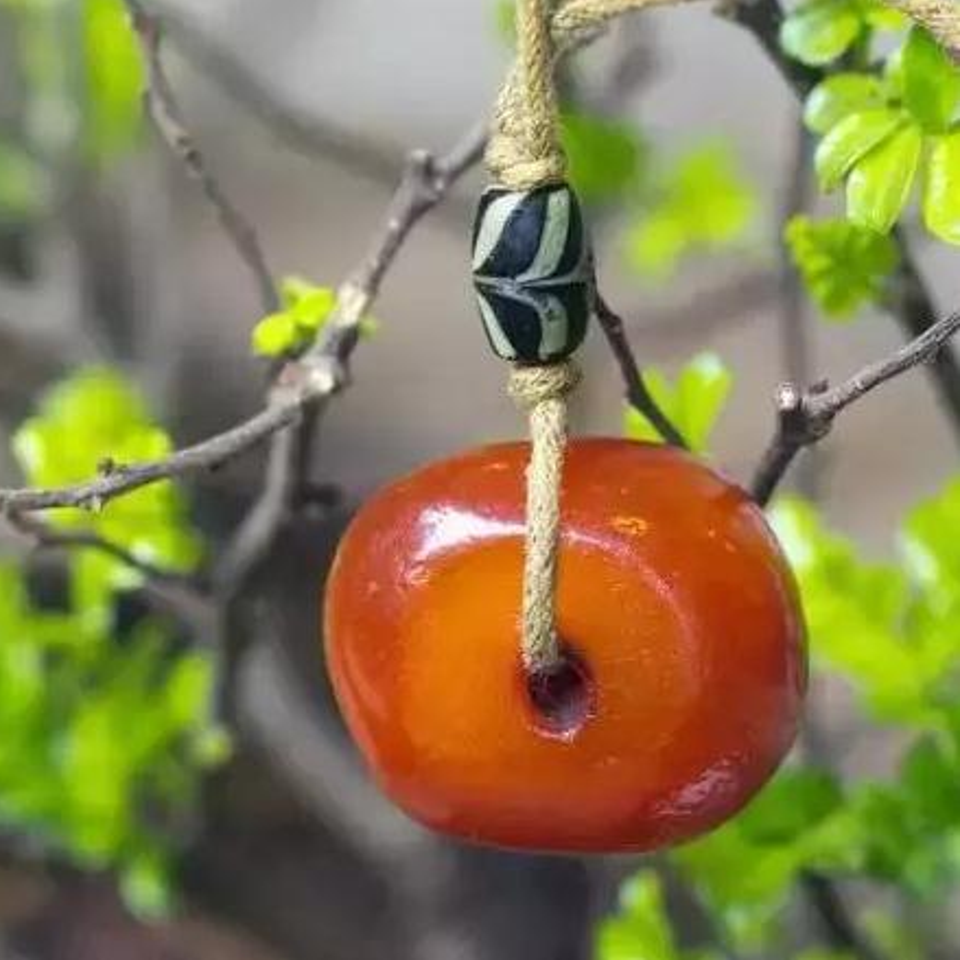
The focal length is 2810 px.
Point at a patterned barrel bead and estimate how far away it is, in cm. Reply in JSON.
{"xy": [532, 272], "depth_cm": 16.3}
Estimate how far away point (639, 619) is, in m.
0.163
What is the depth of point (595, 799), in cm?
16.5
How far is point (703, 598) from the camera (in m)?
0.163
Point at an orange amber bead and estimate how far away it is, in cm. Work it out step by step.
Position in the image: (624, 637)
Endpoints: (326, 633), (803, 668)
Apparent size = sqrt((803 - 326)**2 + (668 - 633)**2) = 478 px
Real size ~ 2.8 cm
Depth = focal length * real size / apparent size = 2810 * 2.8 / 478 = 16.5 cm
